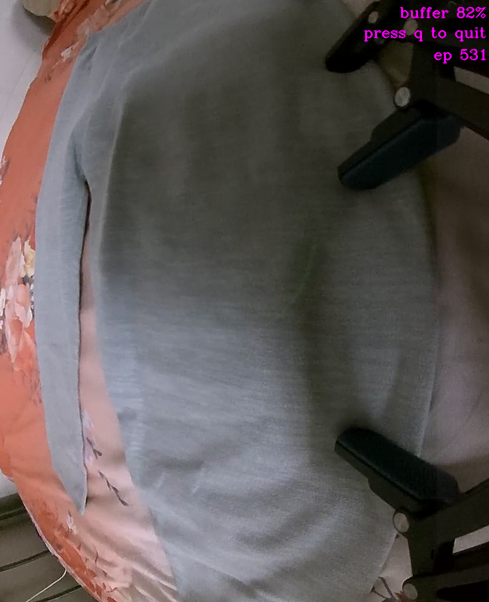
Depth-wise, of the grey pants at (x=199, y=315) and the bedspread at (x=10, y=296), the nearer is the grey pants.
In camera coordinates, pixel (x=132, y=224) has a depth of 5.7 in.
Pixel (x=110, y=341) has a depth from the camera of 6.1 in.
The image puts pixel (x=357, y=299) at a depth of 3.8 in.
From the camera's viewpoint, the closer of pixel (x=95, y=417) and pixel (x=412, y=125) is pixel (x=412, y=125).
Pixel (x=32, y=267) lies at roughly 13.0 in from the camera.
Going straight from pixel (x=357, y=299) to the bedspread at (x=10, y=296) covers 21.1 in.
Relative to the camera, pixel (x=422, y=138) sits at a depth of 2.4 in.
